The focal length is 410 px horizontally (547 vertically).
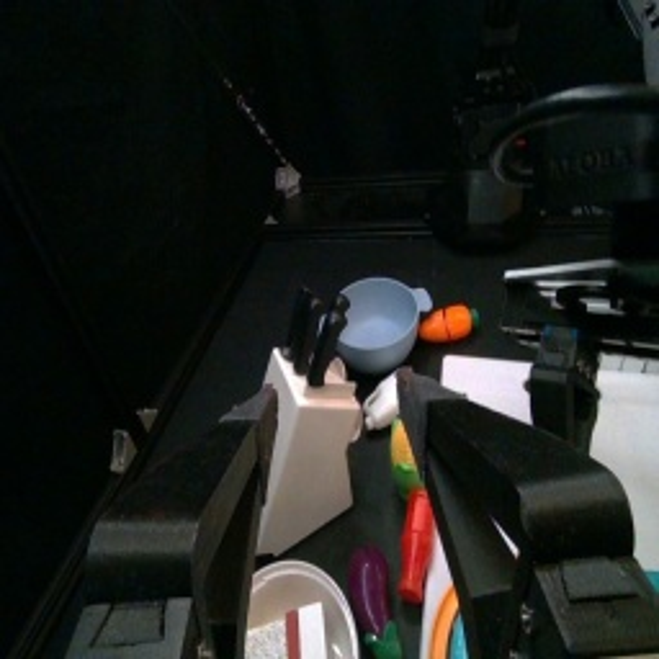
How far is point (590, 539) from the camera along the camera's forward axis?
0.234ft

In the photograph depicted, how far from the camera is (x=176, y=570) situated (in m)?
0.069

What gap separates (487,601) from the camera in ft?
0.326

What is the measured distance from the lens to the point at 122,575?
69mm

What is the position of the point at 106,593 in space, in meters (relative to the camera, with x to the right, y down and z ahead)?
(-0.038, 0.034, 0.069)

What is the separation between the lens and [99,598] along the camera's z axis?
0.069 metres

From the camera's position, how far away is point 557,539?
71 mm

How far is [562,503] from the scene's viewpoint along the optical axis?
7.2 centimetres

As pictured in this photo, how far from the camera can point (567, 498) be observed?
0.073 meters
